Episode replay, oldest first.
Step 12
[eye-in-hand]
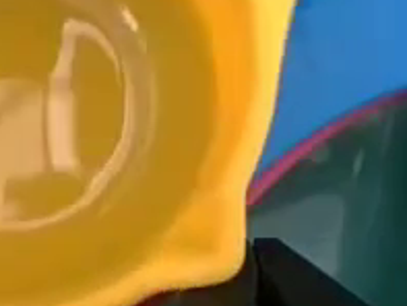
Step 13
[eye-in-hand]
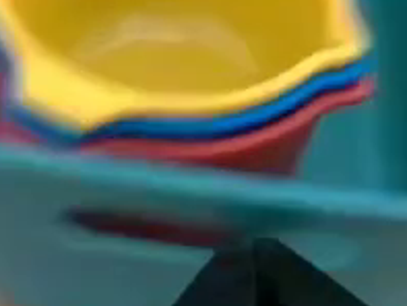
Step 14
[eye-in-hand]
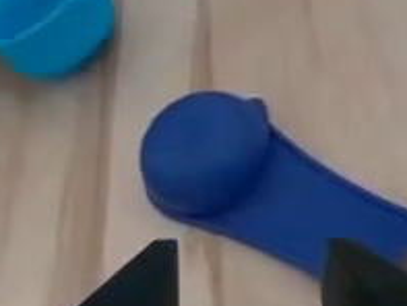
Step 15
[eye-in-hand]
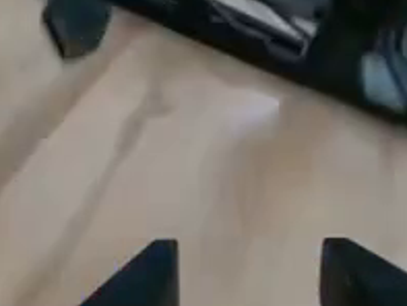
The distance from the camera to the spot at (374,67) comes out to 25.2 in.
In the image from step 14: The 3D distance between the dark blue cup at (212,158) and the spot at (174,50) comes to 3.4 in.
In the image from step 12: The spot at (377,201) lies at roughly 6.4 in from the camera.
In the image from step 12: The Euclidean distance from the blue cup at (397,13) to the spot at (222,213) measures 2.4 in.
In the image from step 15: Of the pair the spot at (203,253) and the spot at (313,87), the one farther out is the spot at (313,87).
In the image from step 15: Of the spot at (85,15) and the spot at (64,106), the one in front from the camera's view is the spot at (85,15).
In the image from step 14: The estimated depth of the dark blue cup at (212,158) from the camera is 9.3 in.
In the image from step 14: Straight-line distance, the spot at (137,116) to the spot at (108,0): 2.5 in.
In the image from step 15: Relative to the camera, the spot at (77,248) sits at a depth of 13.6 in.
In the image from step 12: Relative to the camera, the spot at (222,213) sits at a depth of 3.3 in.
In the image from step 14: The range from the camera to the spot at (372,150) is 9.1 in.
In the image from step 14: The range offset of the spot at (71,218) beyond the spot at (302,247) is 2.2 in.
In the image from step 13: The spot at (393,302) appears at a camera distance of 5.1 in.
